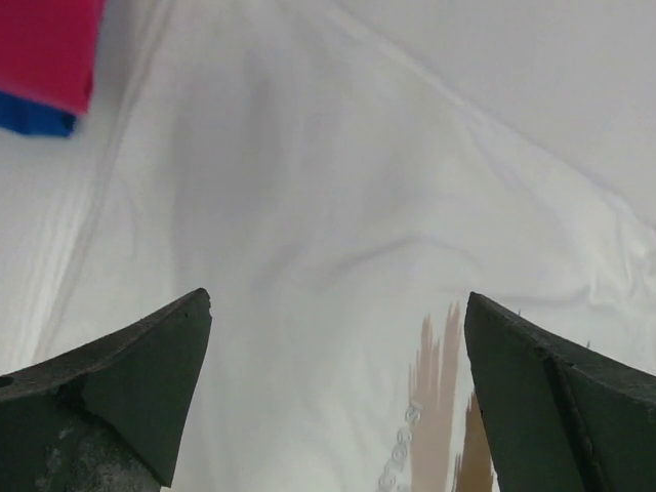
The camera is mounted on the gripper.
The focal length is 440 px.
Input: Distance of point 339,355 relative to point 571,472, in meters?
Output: 0.21
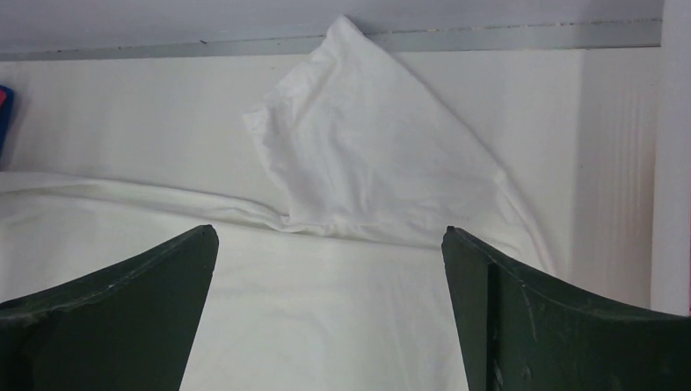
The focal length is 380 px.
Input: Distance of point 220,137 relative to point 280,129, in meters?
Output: 0.07
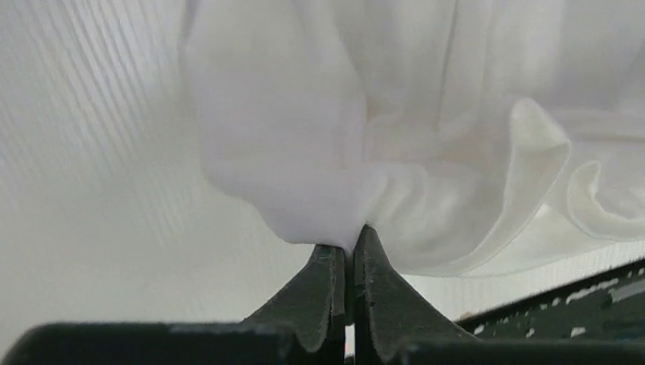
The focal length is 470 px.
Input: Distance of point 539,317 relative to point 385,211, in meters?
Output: 0.21
